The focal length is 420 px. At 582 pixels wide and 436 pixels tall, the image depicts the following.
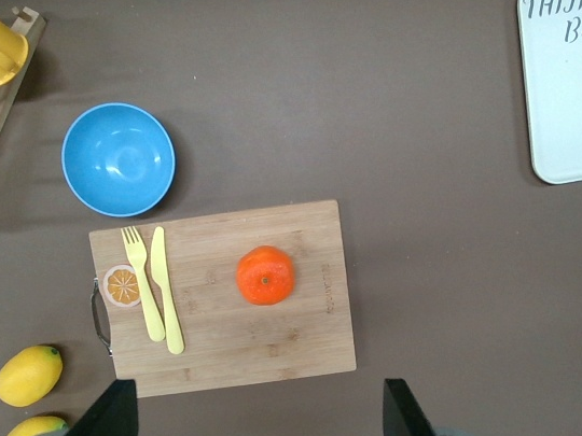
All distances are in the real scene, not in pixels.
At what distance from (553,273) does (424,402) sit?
253 mm

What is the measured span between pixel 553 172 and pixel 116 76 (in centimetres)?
58.4

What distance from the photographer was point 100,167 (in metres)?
0.525

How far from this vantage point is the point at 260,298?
0.499 m

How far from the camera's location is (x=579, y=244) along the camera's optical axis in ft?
1.866

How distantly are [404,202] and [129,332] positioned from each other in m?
0.407

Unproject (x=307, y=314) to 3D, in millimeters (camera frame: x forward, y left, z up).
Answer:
(556, -22, -130)

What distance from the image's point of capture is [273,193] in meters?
0.554

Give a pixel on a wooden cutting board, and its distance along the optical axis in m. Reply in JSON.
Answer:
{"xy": [295, 345], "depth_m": 0.560}

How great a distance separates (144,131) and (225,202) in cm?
13.4

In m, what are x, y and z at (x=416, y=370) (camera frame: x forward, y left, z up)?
(0.580, -0.176, -0.215)

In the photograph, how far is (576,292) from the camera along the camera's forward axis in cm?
57.5

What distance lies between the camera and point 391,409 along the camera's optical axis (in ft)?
0.439

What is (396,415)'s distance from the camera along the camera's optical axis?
0.129m

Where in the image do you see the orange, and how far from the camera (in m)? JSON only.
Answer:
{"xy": [264, 273], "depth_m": 0.492}

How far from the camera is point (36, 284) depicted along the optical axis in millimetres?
559
